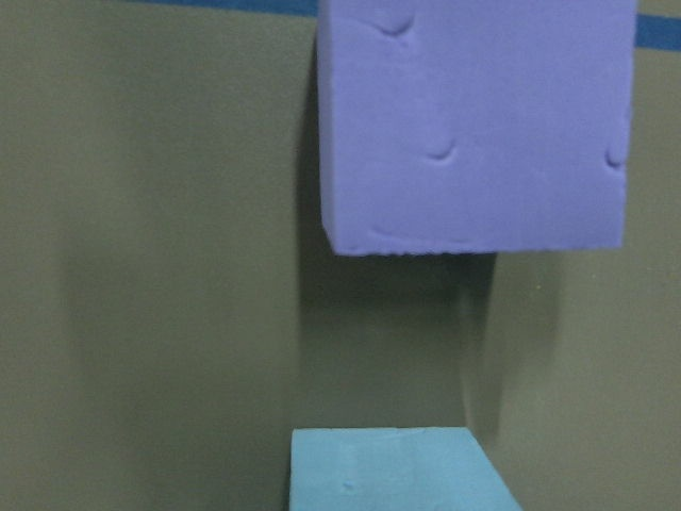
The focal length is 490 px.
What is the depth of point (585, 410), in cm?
17.7
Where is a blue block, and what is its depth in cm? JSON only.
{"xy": [394, 468], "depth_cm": 14.4}
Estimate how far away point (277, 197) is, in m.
0.154
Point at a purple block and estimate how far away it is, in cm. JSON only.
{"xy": [474, 122], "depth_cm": 9.7}
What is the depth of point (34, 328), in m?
0.154
